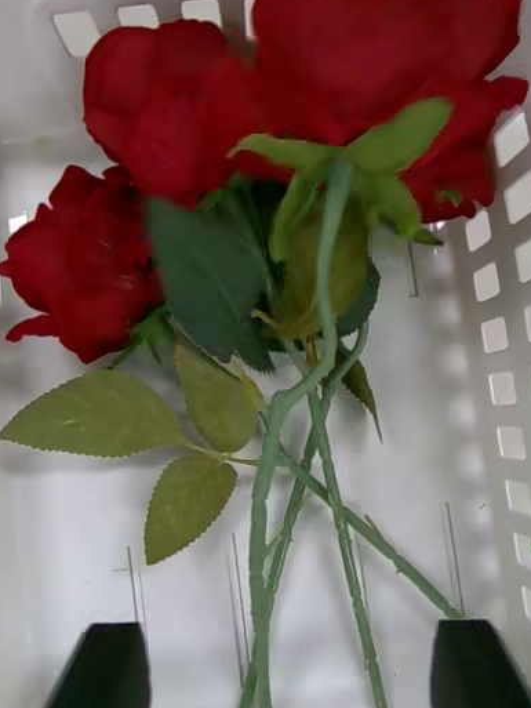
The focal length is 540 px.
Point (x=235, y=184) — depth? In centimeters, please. 19.8
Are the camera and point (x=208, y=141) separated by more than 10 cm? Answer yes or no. Yes
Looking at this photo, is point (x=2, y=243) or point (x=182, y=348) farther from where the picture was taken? point (x=2, y=243)
